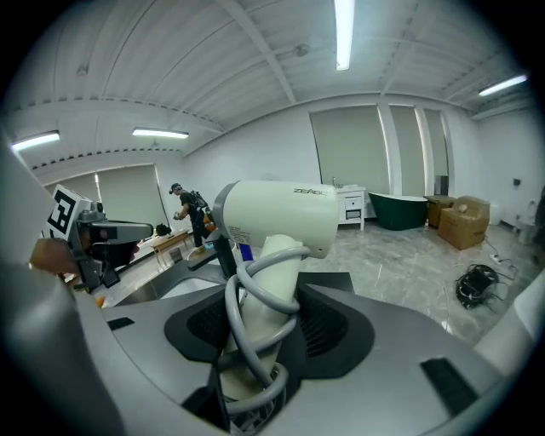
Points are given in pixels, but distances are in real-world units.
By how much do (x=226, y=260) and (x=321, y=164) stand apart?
2640 mm

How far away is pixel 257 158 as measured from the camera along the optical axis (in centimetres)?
275.6

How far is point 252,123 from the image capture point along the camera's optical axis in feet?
8.295

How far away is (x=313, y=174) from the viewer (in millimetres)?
2498

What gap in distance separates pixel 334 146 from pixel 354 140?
434mm

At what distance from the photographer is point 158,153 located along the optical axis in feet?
8.774

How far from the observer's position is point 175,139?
8.085 ft

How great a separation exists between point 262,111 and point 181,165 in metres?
2.932

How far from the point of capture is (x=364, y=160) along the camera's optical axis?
6.803ft

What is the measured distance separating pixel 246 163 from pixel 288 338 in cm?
316.2

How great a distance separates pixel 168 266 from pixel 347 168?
3882 millimetres

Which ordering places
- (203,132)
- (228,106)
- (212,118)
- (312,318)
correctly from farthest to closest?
(203,132)
(212,118)
(228,106)
(312,318)

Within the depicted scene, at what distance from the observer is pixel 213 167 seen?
125.07 inches

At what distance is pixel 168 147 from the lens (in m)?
2.719

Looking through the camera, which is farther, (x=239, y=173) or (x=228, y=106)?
(x=239, y=173)

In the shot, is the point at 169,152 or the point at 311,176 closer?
the point at 311,176

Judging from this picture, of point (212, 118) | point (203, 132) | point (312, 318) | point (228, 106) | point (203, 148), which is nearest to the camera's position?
point (312, 318)

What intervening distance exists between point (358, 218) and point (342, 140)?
1.542 metres

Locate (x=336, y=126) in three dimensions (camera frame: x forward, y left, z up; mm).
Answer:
(2055, -1294, 1866)

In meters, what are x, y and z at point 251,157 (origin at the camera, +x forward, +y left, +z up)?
(2.787, 0.457, 1.450)

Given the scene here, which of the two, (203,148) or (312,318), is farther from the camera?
(203,148)

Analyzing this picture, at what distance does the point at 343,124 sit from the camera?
199.6 cm

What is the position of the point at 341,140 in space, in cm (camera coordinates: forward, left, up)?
(212.3, -137.2, 157.3)
